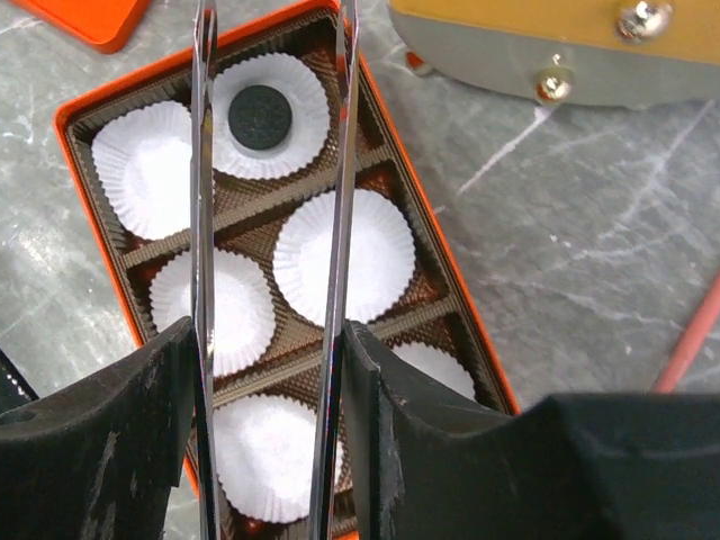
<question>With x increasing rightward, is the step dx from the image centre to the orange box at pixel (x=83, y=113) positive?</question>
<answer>no</answer>
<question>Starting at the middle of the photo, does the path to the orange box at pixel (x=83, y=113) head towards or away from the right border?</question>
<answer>away from</answer>
